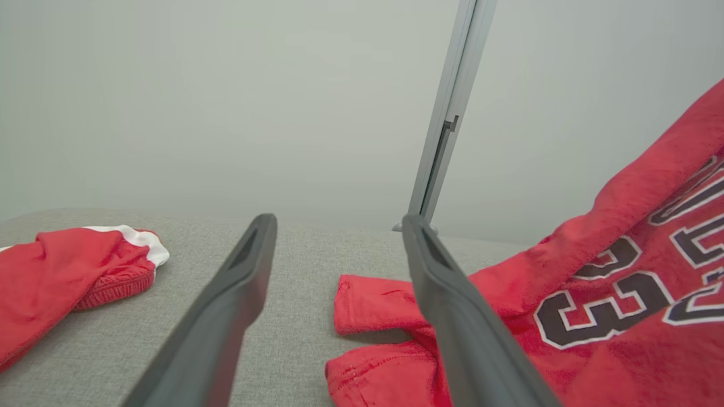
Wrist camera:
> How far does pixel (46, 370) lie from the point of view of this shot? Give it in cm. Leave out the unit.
20.5
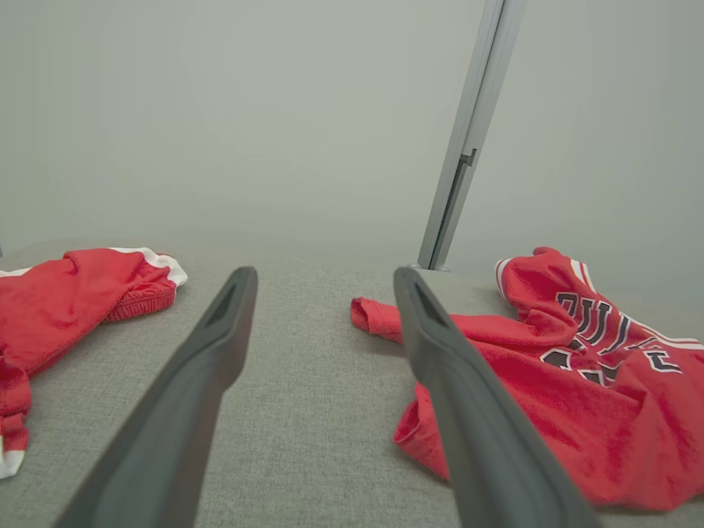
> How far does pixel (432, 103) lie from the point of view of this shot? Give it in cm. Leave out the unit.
68.1
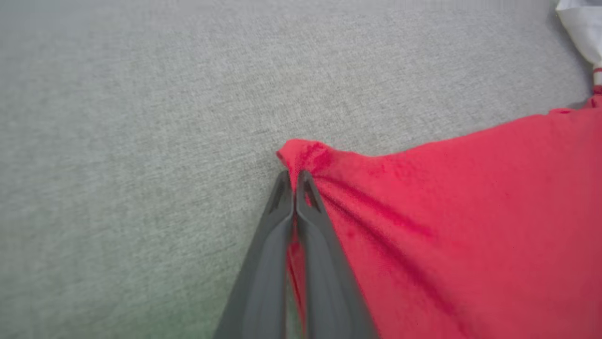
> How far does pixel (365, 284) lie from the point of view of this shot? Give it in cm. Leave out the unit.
9.0
